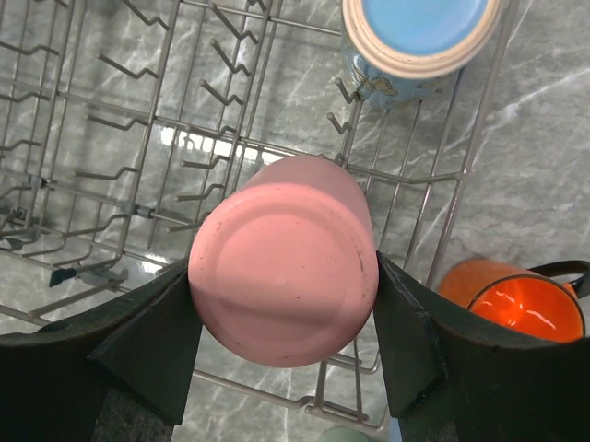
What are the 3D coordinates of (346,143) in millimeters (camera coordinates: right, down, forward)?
(43, -74, 353)

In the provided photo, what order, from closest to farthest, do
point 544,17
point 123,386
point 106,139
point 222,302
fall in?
point 123,386 → point 222,302 → point 544,17 → point 106,139

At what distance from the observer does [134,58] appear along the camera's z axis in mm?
370

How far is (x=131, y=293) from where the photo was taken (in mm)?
101

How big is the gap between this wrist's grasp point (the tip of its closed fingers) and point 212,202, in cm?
24.1

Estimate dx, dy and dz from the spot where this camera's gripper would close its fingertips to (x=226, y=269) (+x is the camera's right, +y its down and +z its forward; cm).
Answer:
(-1.8, -0.3, -3.5)

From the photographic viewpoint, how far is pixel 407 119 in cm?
34.7

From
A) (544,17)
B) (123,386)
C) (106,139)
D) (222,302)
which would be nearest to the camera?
(123,386)

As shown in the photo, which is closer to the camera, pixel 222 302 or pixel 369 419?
pixel 222 302

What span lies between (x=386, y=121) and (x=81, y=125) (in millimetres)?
317

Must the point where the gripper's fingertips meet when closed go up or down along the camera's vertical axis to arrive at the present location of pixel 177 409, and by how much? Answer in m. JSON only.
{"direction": "down", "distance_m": 0.040}

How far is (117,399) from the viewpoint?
76mm

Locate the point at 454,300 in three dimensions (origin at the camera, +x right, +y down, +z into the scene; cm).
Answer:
(12.7, 6.8, 29.9)

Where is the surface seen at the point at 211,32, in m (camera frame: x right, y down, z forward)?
(-0.090, -0.187, 0.360)

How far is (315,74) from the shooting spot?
0.352 metres

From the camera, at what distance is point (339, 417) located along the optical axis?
0.205 metres

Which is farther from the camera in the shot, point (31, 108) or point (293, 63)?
point (31, 108)

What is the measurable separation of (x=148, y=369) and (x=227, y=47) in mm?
344

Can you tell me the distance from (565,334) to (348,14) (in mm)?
275

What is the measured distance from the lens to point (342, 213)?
4.31 inches

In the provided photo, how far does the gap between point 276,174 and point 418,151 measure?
25.5cm

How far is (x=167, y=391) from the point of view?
0.102 meters

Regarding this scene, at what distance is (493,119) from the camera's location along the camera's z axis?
33.8cm

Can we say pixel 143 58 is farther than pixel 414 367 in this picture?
Yes

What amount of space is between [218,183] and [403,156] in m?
0.185

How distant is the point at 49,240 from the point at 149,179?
137mm

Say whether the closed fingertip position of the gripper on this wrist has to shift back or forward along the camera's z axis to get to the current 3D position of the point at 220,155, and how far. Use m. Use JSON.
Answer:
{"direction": "forward", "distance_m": 0.191}
